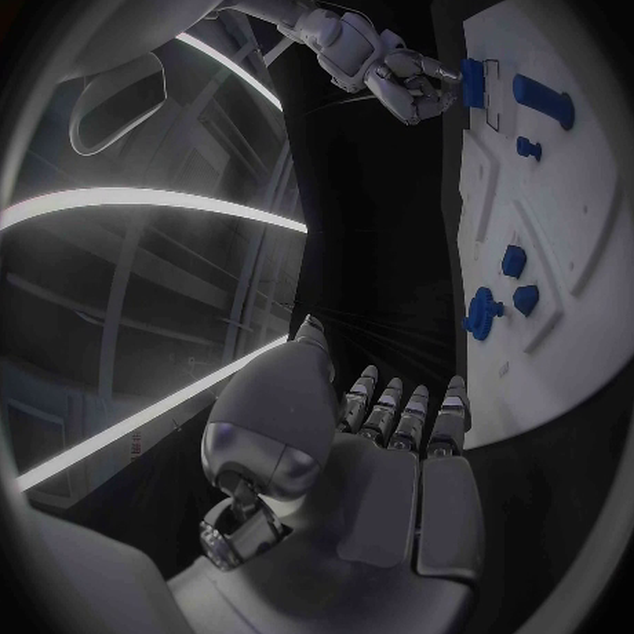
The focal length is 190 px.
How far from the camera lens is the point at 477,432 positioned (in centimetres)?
15.5

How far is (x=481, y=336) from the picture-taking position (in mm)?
175

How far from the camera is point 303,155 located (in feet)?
4.22

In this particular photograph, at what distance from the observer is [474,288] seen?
224mm

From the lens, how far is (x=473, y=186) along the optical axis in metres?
0.19

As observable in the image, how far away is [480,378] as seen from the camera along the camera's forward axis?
177 mm

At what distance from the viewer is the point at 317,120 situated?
1.07 meters

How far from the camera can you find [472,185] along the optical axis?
198 mm

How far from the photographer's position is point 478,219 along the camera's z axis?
0.18 m
